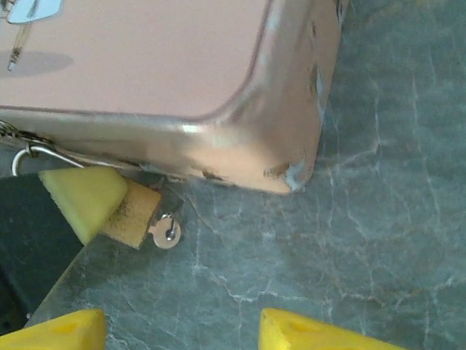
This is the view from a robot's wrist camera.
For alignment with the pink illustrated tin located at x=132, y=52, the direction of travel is left.
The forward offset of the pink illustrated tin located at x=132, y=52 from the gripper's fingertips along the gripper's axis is 0.060 m.
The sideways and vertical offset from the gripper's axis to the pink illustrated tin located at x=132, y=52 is 0.017 m left and 0.060 m up.
